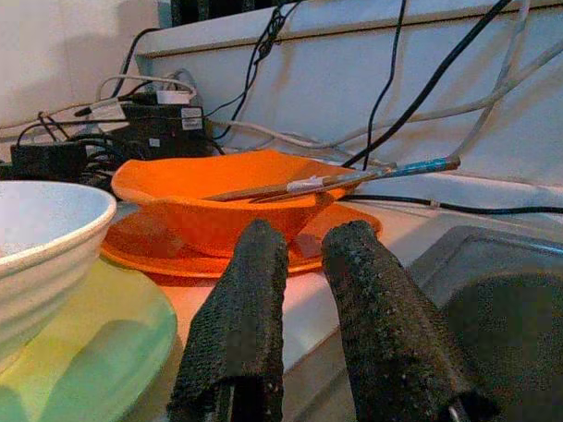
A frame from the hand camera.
Which has the lower depth value, the spot at pixel (87, 236) or the spot at pixel (517, 21)?
[A] the spot at pixel (87, 236) [B] the spot at pixel (517, 21)
Answer: A
Find the distance between the spot at pixel (498, 41) and the spot at pixel (517, 21).
[A] 0.03 metres [B] 0.02 metres [C] 0.05 metres [D] 0.10 metres
Answer: A
Please report the distance between the lens and the spot at pixel (437, 9).
[A] 0.37 metres [B] 0.75 metres
Answer: A
Note to self: check how much farther the spot at pixel (471, 18) is from the camera than the spot at pixel (494, 251).
[A] 0.10 metres [B] 0.19 metres [C] 0.05 metres
Answer: C
How far off is the spot at pixel (411, 247) from whoever took this picture?
[A] 0.56 metres [B] 0.32 metres [C] 0.97 metres [D] 0.18 metres
Answer: B
